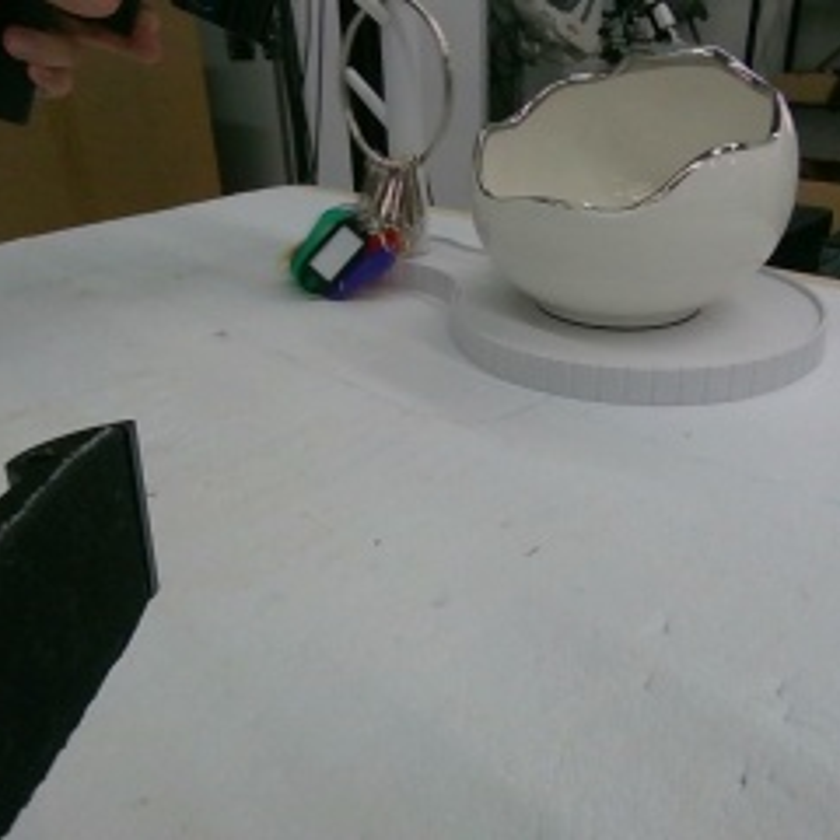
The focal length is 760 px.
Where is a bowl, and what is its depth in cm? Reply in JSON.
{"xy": [628, 236], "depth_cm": 27.6}
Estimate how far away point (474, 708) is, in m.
0.165
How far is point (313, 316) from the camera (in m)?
0.398
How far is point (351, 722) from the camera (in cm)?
16.3
